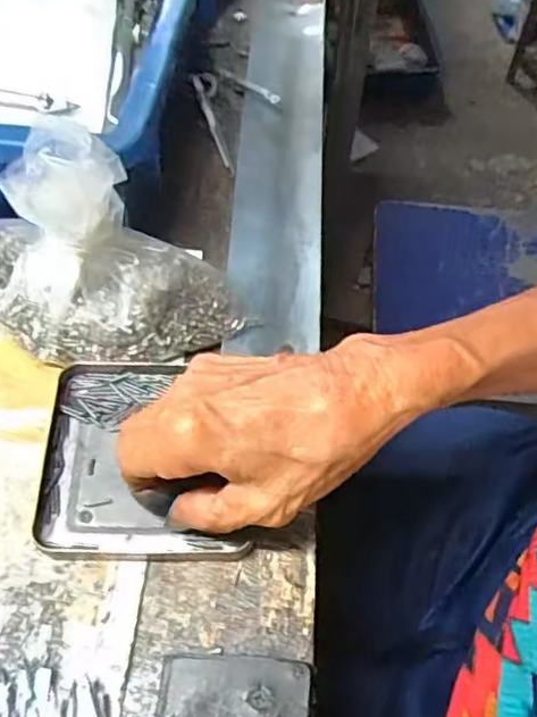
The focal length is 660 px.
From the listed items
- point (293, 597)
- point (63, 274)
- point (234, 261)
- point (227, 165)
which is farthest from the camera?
point (227, 165)

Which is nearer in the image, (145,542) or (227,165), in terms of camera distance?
(145,542)

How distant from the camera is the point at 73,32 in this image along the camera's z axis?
34.5 centimetres

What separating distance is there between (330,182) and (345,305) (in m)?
0.332

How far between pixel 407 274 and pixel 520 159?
0.575 metres

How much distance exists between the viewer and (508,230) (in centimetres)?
115.4

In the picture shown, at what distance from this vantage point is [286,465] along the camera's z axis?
23.7cm

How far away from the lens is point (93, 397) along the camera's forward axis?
0.326m

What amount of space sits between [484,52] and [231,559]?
1.744 metres

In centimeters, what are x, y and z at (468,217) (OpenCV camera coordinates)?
(34.3, -23.8, 116.8)

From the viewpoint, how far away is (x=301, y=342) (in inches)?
13.69

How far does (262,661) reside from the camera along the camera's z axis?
246 mm

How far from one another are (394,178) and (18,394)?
1.248 metres

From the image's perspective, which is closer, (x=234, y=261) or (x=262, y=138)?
(x=234, y=261)

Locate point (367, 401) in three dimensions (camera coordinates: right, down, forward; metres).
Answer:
(0.036, 0.016, 0.238)

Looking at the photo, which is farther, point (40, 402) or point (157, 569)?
point (40, 402)

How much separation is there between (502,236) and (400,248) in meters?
0.184

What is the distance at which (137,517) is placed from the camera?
290 millimetres

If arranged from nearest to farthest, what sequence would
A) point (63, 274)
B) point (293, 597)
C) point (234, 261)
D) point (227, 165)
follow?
1. point (293, 597)
2. point (63, 274)
3. point (234, 261)
4. point (227, 165)

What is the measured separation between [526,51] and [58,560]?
5.865ft

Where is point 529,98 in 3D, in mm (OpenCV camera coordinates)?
(615, -605, 1635)

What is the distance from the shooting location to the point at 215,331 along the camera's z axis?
0.342 m

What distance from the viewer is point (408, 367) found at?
0.248 m
